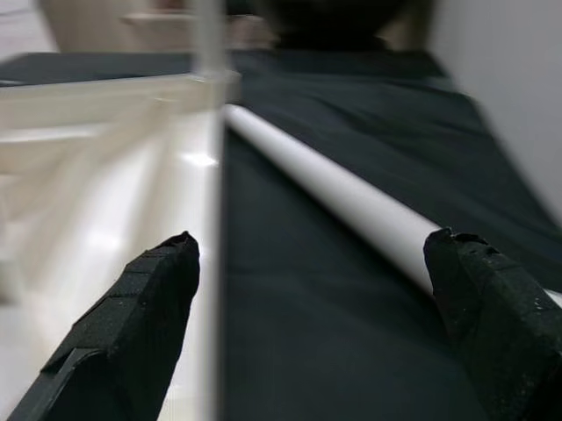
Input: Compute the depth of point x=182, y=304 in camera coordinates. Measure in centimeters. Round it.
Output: Depth: 9 cm.
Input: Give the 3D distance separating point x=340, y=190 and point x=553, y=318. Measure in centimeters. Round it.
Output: About 21 cm apart.
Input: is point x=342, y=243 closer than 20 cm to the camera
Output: Nope
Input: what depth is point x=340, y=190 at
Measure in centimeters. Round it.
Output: It's about 27 cm away.
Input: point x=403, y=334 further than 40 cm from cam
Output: Nope
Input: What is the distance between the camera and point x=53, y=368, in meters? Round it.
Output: About 0.06 m.
